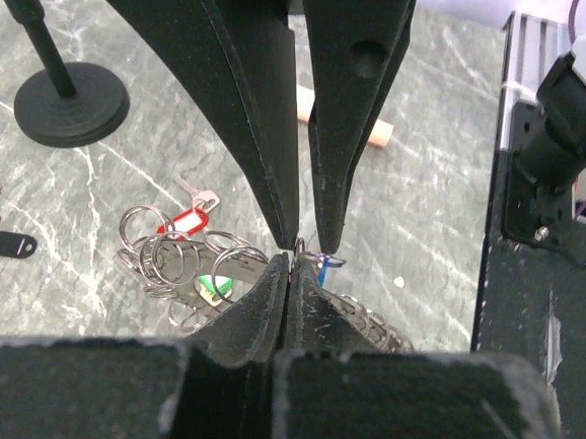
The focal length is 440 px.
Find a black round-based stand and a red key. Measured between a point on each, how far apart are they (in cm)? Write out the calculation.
Black round-based stand: at (64, 121), depth: about 43.3 cm
Red key: at (192, 219), depth: about 40.7 cm
Gap in the image plane: about 16.7 cm
Depth gap = 43.3 - 40.7 = 2.6 cm
Distance = sqrt(gap in the image plane^2 + depth gap^2) = sqrt(16.7^2 + 2.6^2) = 16.9 cm
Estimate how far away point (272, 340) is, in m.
0.081
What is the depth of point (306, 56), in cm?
54.3
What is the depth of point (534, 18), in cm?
63.7
